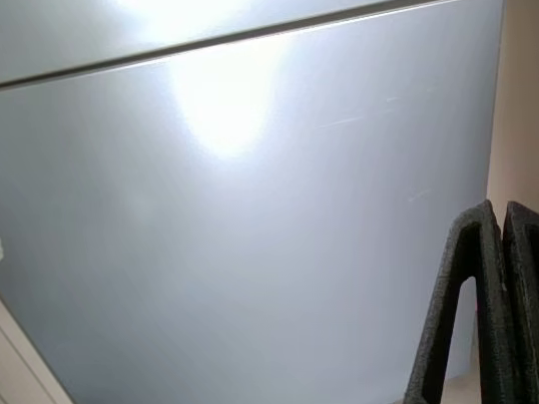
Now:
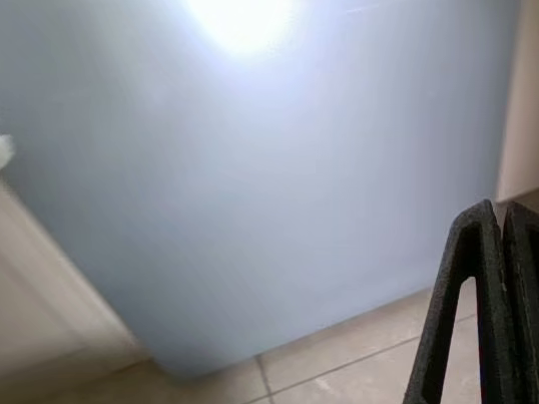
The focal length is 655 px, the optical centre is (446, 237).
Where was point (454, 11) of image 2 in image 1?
[429, 123]
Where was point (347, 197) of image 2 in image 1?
[327, 301]
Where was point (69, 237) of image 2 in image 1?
[49, 341]
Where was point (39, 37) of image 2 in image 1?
[40, 145]
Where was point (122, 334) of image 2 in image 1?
out of view
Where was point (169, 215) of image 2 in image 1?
[151, 318]
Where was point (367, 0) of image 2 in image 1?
[348, 113]
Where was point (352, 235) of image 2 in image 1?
[332, 339]
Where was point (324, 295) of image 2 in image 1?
[303, 403]
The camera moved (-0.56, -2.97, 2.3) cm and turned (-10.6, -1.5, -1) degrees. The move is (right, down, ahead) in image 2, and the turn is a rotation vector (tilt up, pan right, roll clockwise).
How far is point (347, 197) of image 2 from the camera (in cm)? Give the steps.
Same point in image 1: (327, 301)
Lens distortion: small
With the camera's turn undone = (327, 301) rotated by (10.6, 1.5, 1) degrees = (345, 178)
Shift in y = 178 - 197 = -19 px
Pixels from centre = 178 - 237 = -59 px
Depth = (focal length * move down - pixels from centre * move ahead) / shift = (655 * (-2.97) - (-59) * 2.3) / (-19) = (-1945.35 - (-135.7)) / (-19) = -1809.65 / (-19) = 95.2 cm
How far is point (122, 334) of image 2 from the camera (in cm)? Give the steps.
Same point in image 1: out of view, so can't triangulate
Depth by eye ≈ 109.7 cm
